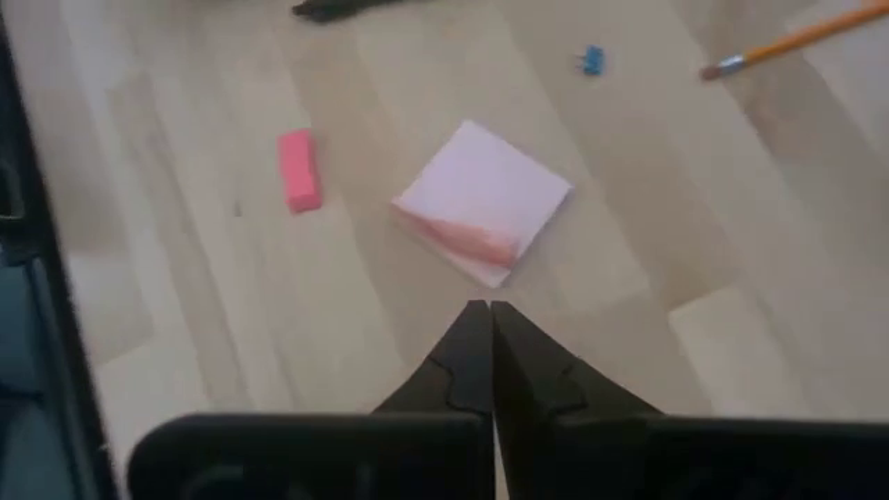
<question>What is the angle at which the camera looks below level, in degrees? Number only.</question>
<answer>78</answer>
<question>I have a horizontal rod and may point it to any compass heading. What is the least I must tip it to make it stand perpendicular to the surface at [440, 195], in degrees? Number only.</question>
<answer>76</answer>
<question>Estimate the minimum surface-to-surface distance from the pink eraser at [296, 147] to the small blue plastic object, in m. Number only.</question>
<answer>0.172</answer>
